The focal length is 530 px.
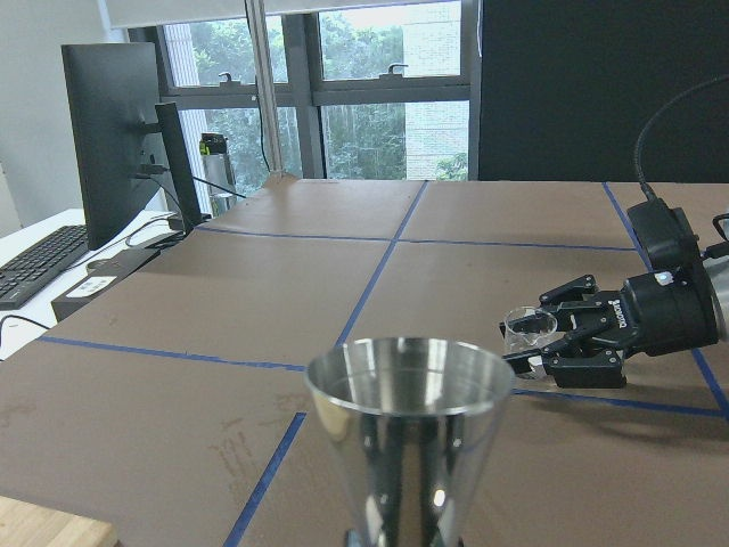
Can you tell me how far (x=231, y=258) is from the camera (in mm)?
910

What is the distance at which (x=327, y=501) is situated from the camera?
0.43 meters

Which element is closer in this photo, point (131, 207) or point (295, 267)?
point (295, 267)

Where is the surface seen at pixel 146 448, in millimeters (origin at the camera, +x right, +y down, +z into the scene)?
(-205, 161, 496)

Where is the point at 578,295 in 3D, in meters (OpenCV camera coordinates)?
(0.215, 0.019, 0.535)

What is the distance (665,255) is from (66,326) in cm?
71.3

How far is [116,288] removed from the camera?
2.688ft

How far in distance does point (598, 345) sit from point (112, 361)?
1.759ft

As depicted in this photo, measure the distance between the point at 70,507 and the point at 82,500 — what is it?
0.033ft

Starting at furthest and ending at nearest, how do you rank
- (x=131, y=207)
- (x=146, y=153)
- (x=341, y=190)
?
(x=341, y=190)
(x=146, y=153)
(x=131, y=207)

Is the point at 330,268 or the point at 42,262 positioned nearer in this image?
the point at 330,268

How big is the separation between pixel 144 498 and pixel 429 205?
0.81 m

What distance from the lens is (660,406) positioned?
0.51 metres

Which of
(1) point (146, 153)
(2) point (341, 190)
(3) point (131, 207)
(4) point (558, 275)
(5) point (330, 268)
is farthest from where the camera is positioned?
(2) point (341, 190)

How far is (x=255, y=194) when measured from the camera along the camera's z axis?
126.0cm

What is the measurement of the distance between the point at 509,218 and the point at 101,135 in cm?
73.3

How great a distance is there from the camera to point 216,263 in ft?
2.91

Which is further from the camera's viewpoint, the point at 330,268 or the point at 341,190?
the point at 341,190

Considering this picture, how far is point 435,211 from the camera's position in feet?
3.51

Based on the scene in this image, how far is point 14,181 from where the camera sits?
6.751ft

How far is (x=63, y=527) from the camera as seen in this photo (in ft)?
1.30

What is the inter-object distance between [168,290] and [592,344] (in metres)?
0.60

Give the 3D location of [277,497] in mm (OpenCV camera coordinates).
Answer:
(-72, 181, 434)
